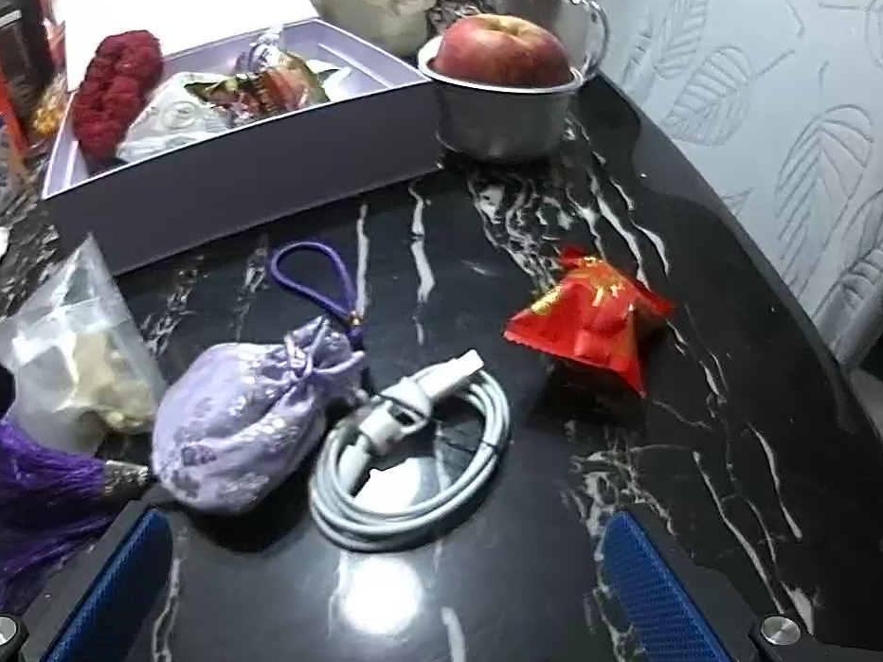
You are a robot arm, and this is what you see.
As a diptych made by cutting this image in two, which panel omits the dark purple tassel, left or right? right
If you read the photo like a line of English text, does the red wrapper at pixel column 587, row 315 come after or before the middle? after
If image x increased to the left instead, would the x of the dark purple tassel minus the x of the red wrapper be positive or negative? positive
